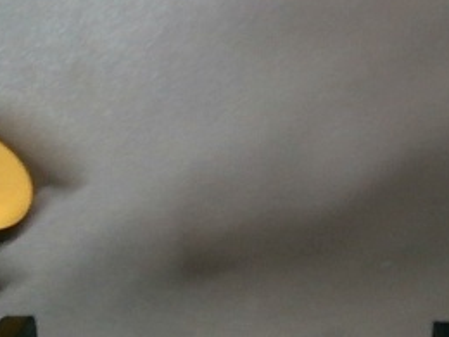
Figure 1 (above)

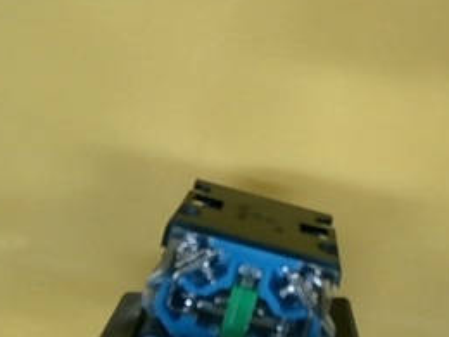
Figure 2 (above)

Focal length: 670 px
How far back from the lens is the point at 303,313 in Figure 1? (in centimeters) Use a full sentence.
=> In camera coordinates, the point at 303,313 in Figure 1 has a depth of 19.4 centimetres.
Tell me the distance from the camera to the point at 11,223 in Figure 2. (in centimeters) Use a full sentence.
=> Measured from the camera, the point at 11,223 in Figure 2 is 18.5 centimetres away.
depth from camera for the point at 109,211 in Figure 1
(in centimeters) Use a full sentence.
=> Judging by eye, the point at 109,211 in Figure 1 is 19.3 centimetres from the camera.
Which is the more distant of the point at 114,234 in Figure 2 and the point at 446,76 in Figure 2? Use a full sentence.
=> For the point at 114,234 in Figure 2 versus the point at 446,76 in Figure 2, the deeper object is the point at 114,234 in Figure 2.
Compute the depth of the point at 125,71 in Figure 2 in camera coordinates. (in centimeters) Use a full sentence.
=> The point at 125,71 in Figure 2 lies at roughly 16.3 centimetres from the camera.
